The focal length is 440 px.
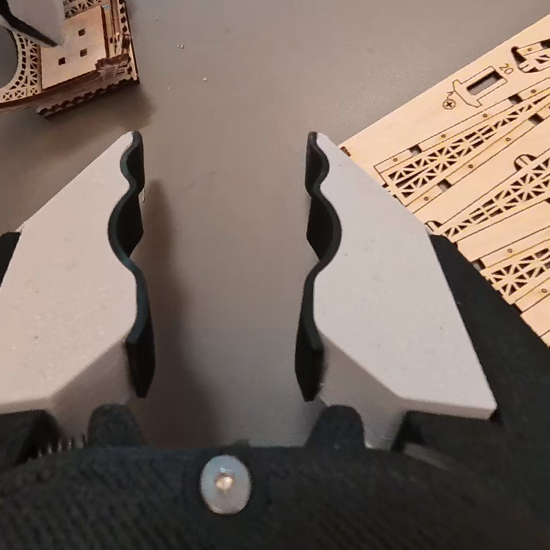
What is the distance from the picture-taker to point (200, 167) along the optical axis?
0.163 meters

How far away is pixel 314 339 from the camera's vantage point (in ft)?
0.251

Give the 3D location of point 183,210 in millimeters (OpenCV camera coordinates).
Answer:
(-35, -26, 163)

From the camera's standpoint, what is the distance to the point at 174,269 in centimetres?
16.0

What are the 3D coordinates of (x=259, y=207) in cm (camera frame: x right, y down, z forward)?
(-0.6, -2.6, 15.7)

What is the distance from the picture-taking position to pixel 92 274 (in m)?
0.080

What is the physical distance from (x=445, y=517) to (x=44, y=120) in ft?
0.648

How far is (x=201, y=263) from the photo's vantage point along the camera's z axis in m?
0.159

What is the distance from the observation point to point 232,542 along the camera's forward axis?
53 millimetres

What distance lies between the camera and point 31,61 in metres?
0.170

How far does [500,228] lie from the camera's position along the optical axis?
14.0 centimetres

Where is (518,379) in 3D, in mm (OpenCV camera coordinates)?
(35, 13, 74)

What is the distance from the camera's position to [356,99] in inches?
6.06
